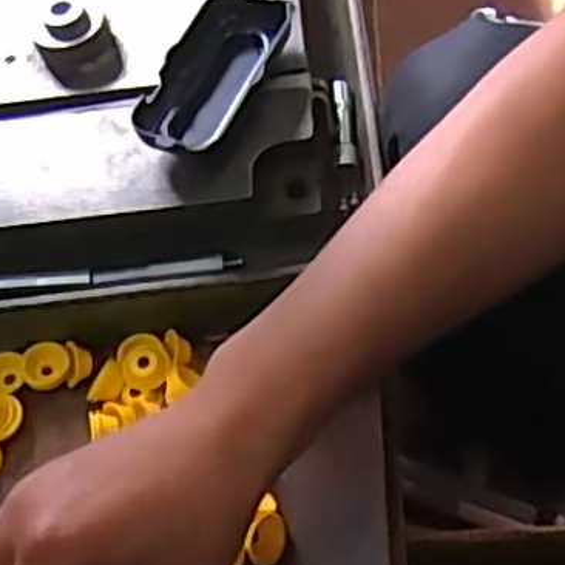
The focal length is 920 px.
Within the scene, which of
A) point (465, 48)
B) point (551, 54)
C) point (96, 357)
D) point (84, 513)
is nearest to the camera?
point (84, 513)

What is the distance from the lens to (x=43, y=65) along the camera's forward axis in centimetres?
52.9

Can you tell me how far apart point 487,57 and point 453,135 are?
87 mm

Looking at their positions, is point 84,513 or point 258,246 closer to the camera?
point 84,513

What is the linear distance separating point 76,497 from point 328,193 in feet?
0.763

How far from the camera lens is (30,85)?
0.528m

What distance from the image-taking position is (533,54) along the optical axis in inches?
14.58

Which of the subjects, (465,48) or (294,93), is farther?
(294,93)

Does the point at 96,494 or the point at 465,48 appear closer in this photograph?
the point at 96,494

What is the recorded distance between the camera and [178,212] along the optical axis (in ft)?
1.559

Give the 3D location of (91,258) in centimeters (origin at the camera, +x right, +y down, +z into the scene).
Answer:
(-10.1, -1.3, 49.5)

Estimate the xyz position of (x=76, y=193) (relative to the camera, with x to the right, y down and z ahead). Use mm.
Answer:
(-107, -47, 484)

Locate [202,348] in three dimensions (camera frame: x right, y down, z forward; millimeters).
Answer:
(-43, 35, 510)

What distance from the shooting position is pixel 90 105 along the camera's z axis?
1.705 ft

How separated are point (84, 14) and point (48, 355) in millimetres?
190

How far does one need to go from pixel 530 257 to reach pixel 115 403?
0.228 m

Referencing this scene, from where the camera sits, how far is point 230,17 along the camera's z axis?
1.692 feet

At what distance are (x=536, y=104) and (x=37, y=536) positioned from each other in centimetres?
24.4

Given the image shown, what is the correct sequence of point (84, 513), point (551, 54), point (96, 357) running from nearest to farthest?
1. point (84, 513)
2. point (551, 54)
3. point (96, 357)

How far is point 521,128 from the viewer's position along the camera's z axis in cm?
36.3

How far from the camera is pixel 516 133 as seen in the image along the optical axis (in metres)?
0.363

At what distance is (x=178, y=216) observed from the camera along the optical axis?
1.563 feet

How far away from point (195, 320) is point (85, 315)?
0.056 meters
